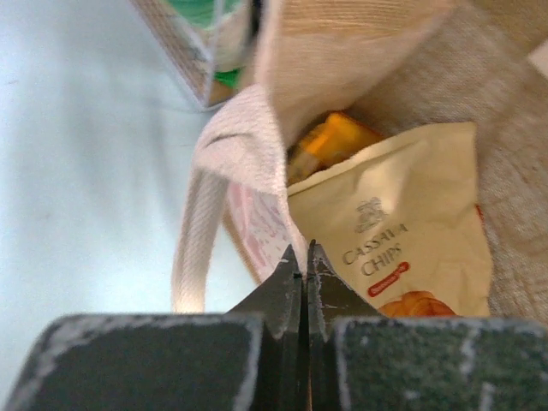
Operator: Does the spot at (34, 311) lie farther from the camera than the spot at (56, 71)? (Y/N)
Robot: N
Operator: what is distance of the spot at (177, 52) to the camera
Spell it out.
Robot: Thirty-six centimetres
Operator: Give me the depth of the spot at (125, 276). Spell it out.
Robot: Thirty-three centimetres
Operator: Say the depth of the spot at (124, 239). Spell it out.
Robot: Thirty-three centimetres
Operator: From the spot at (241, 293), how far is the spot at (124, 239)? Spell it out.
Robot: Eleven centimetres
Operator: How far is the spot at (177, 52) located from the spot at (247, 276)? Spell it out.
Robot: Twenty-two centimetres
Operator: The spot at (241, 293) — depth? Spell it out.
Robot: Thirty-four centimetres
Operator: The spot at (34, 311) from the spot at (56, 71), distance? Spell it out.
Robot: Twenty-two centimetres
